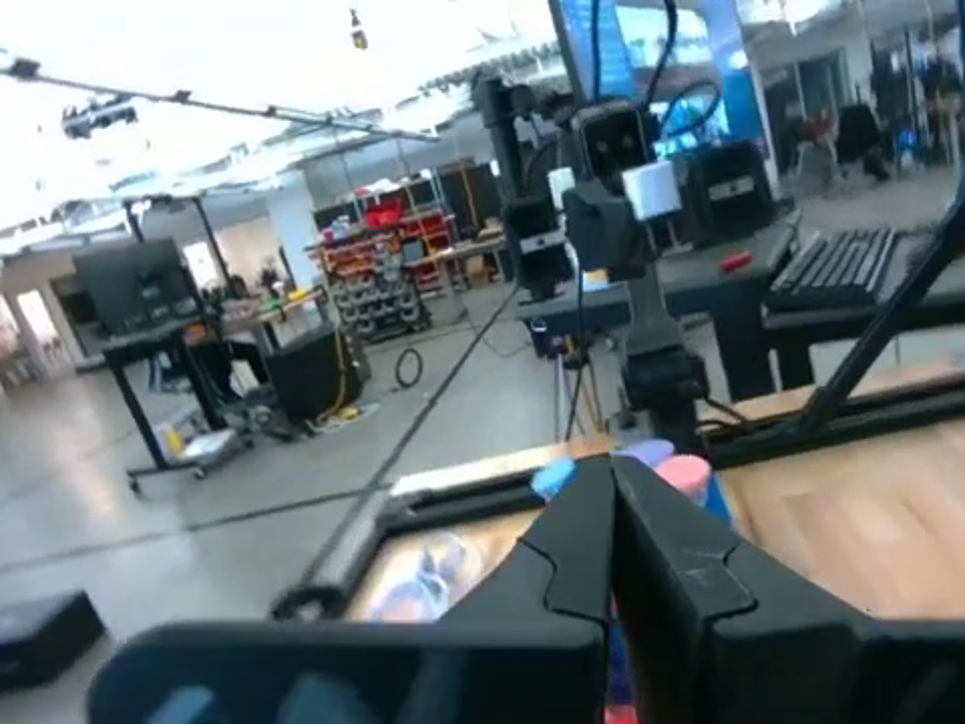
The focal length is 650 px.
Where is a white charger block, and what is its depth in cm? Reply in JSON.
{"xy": [650, 182], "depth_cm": 38.2}
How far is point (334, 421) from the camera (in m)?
4.296
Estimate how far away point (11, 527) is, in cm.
391.6
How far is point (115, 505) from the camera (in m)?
3.824
